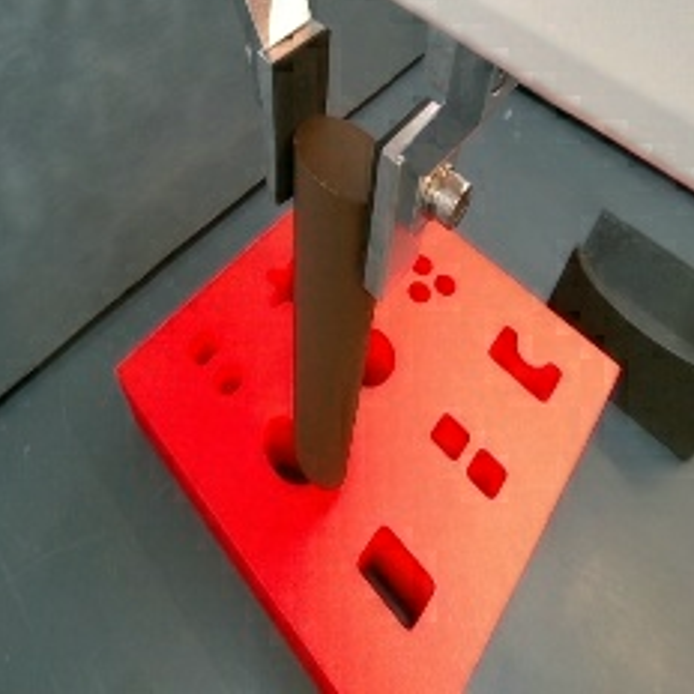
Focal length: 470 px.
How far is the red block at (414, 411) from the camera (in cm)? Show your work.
Real span ≈ 23.0 cm
Edges: (243, 571), (534, 301)
Span in the image = √((534 − 243)² + (571 − 301)²) = 397 px
Distance from the camera = focal length × real span ÷ span in the image = 470 × 23.0 ÷ 397 = 27.2 cm
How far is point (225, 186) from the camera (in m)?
0.424
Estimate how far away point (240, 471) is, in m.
0.260
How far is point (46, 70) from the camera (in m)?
0.344
